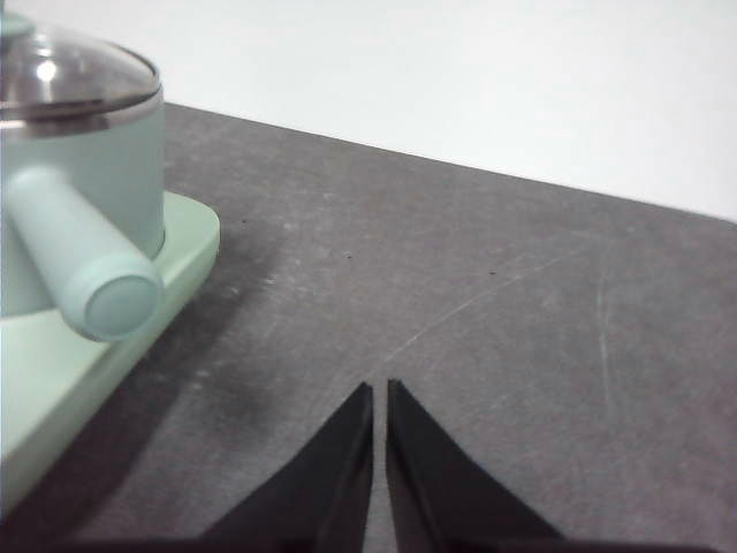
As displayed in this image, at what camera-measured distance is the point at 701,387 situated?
36.5 centimetres

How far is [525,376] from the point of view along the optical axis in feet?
1.124

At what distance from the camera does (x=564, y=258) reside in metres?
0.507

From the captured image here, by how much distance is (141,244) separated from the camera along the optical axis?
269 mm

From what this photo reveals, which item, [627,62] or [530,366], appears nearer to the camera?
[530,366]

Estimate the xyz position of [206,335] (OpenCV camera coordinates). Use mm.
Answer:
(-106, 38, 323)

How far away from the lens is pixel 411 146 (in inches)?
27.62

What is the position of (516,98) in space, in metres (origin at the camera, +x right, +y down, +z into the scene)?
(0.174, -0.221, 0.653)

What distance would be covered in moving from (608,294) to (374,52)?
40.8cm

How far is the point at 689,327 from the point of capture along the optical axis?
1.416ft

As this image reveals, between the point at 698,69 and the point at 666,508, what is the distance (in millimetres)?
541

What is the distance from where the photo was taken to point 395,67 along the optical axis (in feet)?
2.150

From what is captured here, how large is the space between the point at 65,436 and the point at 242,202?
317mm

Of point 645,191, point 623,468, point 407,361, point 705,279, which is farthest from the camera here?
point 645,191

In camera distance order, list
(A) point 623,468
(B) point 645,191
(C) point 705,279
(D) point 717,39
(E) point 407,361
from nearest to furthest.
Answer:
1. (A) point 623,468
2. (E) point 407,361
3. (C) point 705,279
4. (D) point 717,39
5. (B) point 645,191

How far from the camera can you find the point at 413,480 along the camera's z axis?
3.25 inches

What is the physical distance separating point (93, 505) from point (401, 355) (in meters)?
0.185

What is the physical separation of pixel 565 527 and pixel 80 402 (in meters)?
0.226

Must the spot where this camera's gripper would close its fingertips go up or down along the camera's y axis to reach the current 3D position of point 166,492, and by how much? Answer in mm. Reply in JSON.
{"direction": "down", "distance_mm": 67}

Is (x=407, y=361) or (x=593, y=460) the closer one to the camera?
(x=593, y=460)

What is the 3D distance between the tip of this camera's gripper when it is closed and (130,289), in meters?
0.095

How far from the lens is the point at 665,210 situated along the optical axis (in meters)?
0.683

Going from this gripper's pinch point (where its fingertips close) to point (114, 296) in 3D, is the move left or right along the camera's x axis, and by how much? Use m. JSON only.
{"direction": "left", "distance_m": 0.084}

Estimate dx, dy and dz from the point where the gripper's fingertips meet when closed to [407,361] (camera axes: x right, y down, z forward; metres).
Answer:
(0.018, 0.026, 0.212)

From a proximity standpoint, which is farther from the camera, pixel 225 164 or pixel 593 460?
pixel 225 164

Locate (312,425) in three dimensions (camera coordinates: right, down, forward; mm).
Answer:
(-35, 80, 277)

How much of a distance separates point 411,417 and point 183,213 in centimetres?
27.6
